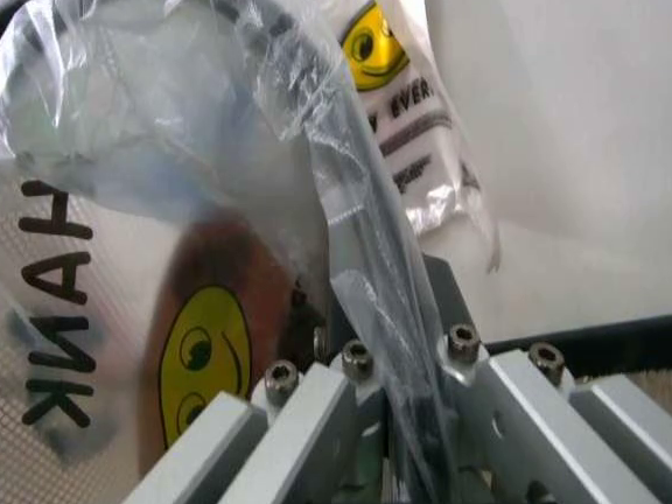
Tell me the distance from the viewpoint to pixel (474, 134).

I'd say 0.399 m.

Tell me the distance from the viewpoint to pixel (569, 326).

I'd say 0.433 m.

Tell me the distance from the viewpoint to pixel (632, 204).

I'd say 0.360 m.

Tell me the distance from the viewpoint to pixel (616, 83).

I'd say 0.330 m.

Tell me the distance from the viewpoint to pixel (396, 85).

I'd say 0.409 m.

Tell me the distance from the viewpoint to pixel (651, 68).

I'd say 0.317 m.

